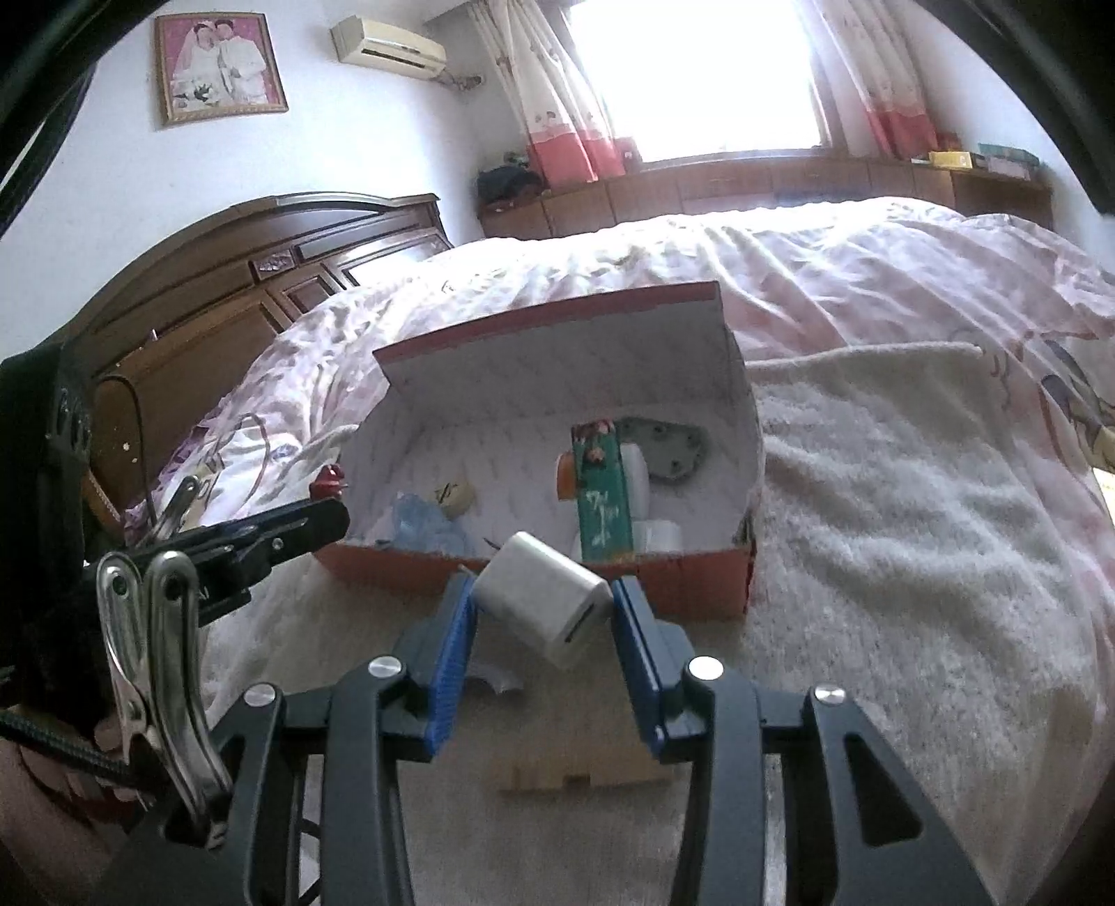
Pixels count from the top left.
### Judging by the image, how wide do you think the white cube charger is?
1.3 inches

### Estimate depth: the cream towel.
7.1 inches

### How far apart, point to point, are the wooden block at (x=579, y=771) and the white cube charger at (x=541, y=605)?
3.6 inches

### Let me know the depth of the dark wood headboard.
35.8 inches

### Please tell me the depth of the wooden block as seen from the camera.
5.4 inches

